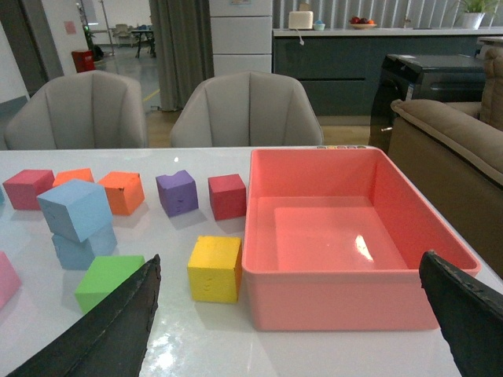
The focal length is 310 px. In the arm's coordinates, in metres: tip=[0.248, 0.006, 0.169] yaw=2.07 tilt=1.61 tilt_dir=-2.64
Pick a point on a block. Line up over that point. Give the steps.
Block: at (214, 267)
Where the gripper would land: below the image
Gap right in the image ≈ -0.061 m
Gap up in the image ≈ 0.217 m
Image right, in the arm's axes = (cos(yaw), sin(yaw)) = (cos(2.07), sin(2.07)) = (-0.479, 0.878)
Image up, in the arm's axes = (-sin(yaw), cos(yaw)) = (-0.878, -0.479)
Move = gap right × image right + gap up × image up = -0.061 × (-0.479, 0.878) + 0.217 × (-0.878, -0.479) = (-0.161, -0.158) m
Target = tip + move = (0.248, 0.006) + (-0.161, -0.158) = (0.087, -0.152) m
Distance to move = √((-0.161)² + (-0.158)²) = 0.226 m
Lined up before the move (within 0.02 m)? 0.226 ≥ 0.02, so no
